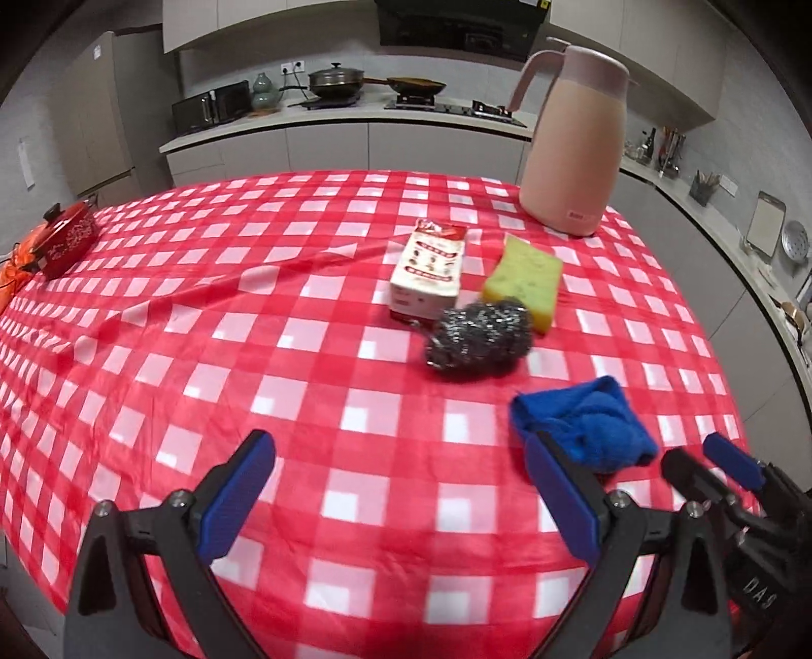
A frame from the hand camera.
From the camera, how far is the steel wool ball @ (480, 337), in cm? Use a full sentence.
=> In this image, the depth of the steel wool ball @ (480, 337) is roughly 18.8 centimeters.
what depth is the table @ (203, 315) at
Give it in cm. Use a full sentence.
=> The table @ (203, 315) has a depth from the camera of 23.9 centimeters.
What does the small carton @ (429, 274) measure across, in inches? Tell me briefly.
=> In reality, the small carton @ (429, 274) is 2.0 inches wide.
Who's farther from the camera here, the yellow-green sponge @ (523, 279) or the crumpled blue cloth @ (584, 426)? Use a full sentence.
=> When the yellow-green sponge @ (523, 279) and the crumpled blue cloth @ (584, 426) are compared by camera distance, the farther is the yellow-green sponge.
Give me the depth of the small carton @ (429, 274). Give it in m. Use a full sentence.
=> The estimated depth of the small carton @ (429, 274) from the camera is 0.230 meters.
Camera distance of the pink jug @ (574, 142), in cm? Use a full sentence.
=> The z-distance from the camera to the pink jug @ (574, 142) is 26.0 centimeters.
